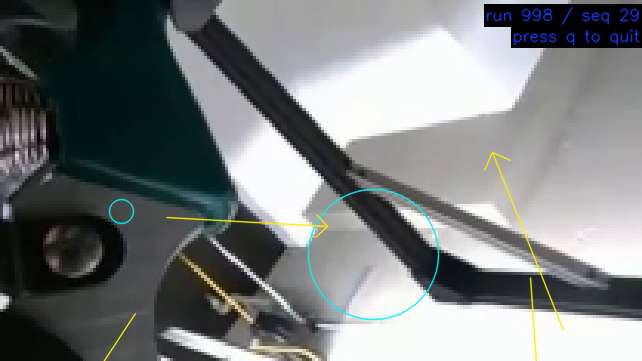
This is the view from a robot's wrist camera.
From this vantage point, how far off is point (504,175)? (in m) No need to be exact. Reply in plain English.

From the look of it, point (504,175) is 3.1 m from the camera.

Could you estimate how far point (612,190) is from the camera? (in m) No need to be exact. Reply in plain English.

The camera sees point (612,190) at a depth of 2.6 m.

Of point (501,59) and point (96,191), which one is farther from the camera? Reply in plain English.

From the camera's viewpoint, the farther of point (96,191) and point (501,59) is point (501,59).

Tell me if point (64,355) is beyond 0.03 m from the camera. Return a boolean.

True

